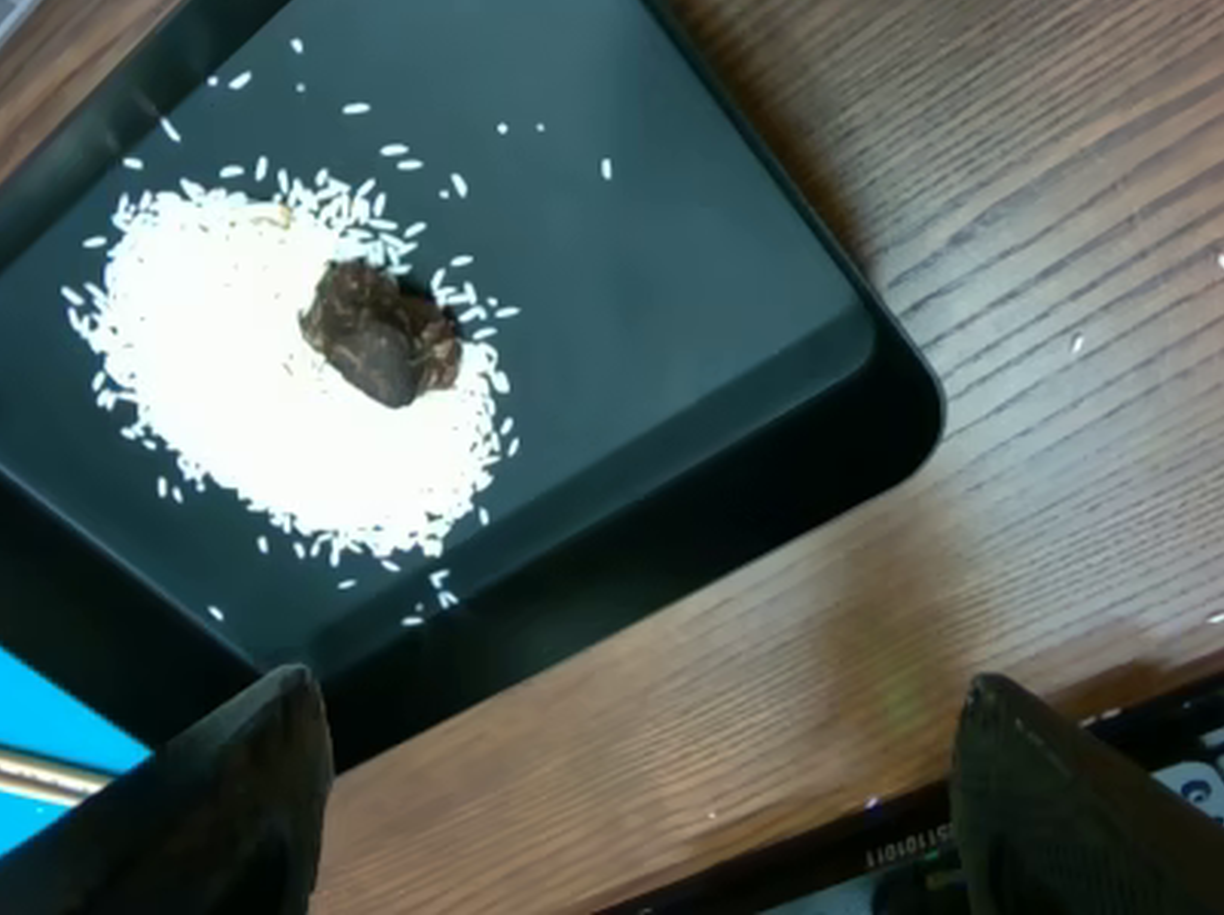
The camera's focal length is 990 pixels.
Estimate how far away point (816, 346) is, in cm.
27.6
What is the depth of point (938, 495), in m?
0.30
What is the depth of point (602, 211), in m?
0.26
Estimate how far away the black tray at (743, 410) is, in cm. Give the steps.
Actual span ≈ 20.0 cm
Edges: (93, 95), (622, 623)
Apparent span = √((622 − 93)² + (623 − 95)²) = 747 px
Distance = focal length × actual span / apparent span = 990 × 20.0 / 747 = 26.5 cm
